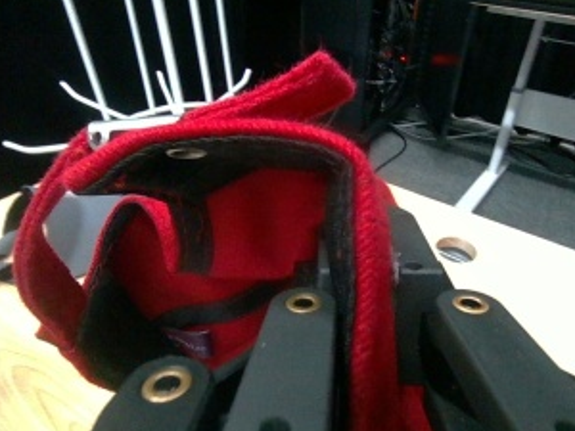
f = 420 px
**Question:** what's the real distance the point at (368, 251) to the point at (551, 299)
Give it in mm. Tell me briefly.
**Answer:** The 3D distance between the point at (368, 251) and the point at (551, 299) comes to 452 millimetres.

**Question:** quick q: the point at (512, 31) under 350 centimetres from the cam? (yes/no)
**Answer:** Yes

